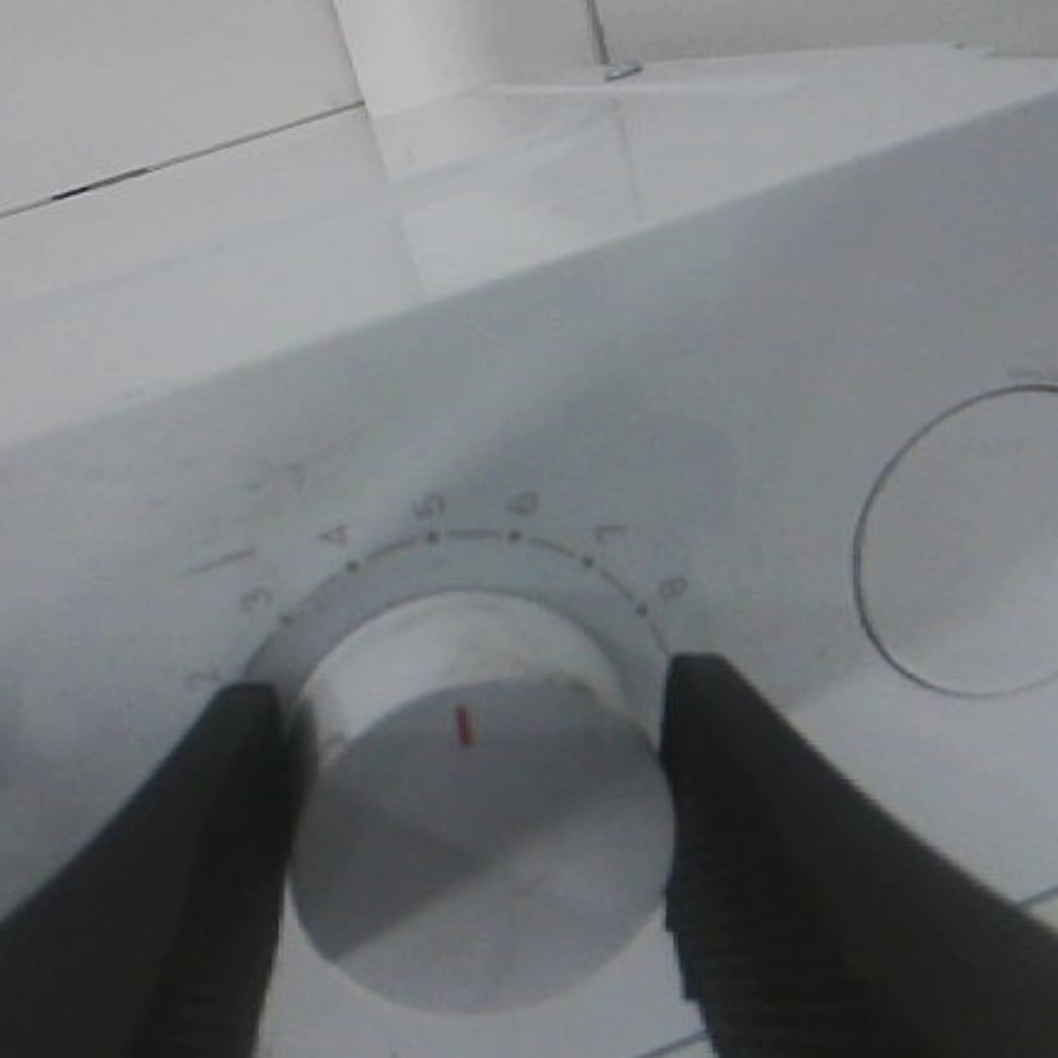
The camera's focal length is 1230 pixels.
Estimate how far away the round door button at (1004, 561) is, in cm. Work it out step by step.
Physical size ≈ 3.5 cm
Opposite edges: (1004, 388), (1004, 694)
Size in the image = 694 - 388 = 306 px
Depth = focal length * physical size / size in the image = 1230 * 3.5 / 306 = 14.1 cm
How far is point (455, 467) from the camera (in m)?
0.12
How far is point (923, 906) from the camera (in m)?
0.08
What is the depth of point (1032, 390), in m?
0.13
